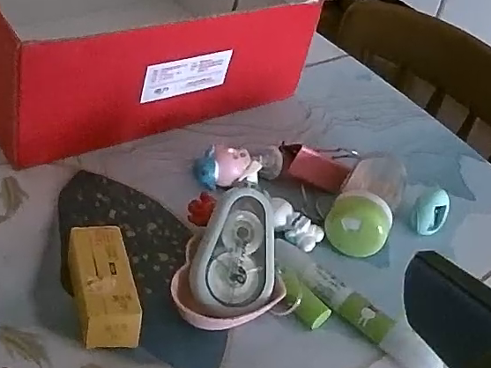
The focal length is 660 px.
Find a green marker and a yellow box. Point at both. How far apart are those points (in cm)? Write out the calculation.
Green marker: at (364, 321), depth: about 39.3 cm
Yellow box: at (104, 288), depth: about 36.4 cm
Difference across the image: about 16.3 cm
Depth difference = 39.3 - 36.4 = 2.9 cm
Total distance = sqrt(difference across the image^2 + depth difference^2) = sqrt(16.3^2 + 2.9^2) = 16.6 cm
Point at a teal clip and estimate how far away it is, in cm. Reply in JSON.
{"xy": [430, 211], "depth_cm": 47.8}
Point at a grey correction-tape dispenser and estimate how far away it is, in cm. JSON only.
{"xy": [232, 255], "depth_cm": 39.6}
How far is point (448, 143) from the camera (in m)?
0.61
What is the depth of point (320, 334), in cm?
39.7
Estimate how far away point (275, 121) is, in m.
0.59
